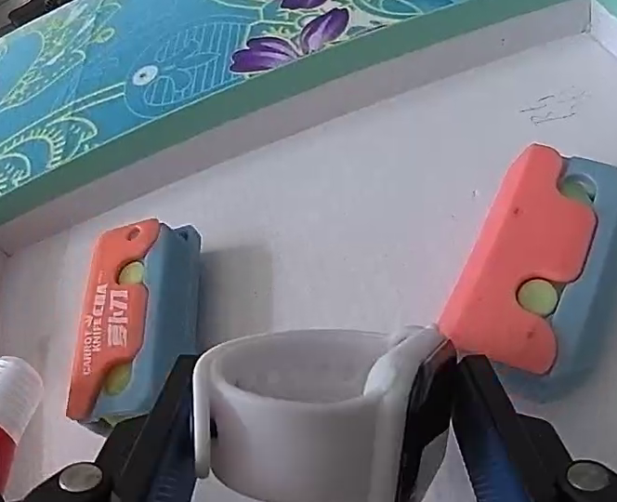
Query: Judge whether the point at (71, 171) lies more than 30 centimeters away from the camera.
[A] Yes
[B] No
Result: B
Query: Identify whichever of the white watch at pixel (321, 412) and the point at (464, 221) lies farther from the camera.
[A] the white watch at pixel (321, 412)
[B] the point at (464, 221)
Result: B
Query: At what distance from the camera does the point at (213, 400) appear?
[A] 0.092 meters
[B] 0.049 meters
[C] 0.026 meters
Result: A
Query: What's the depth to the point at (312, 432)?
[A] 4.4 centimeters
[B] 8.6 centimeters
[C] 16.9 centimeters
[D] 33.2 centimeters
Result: B
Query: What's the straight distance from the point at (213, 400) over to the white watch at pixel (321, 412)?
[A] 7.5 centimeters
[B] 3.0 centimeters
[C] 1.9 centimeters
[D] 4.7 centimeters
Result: C
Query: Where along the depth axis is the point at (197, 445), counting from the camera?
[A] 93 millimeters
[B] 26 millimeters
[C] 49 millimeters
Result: A
